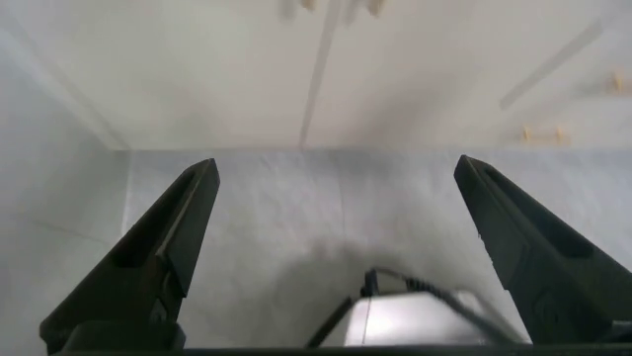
[INFO] pixel 447,335 camera distance: 22.9 inches
[INFO] true distance pixel 558,71 to the pale grey tiled floor at 326,218: 23.3 inches
[INFO] camera-to-pale grey tiled floor at 326,218 distance: 34.1 inches
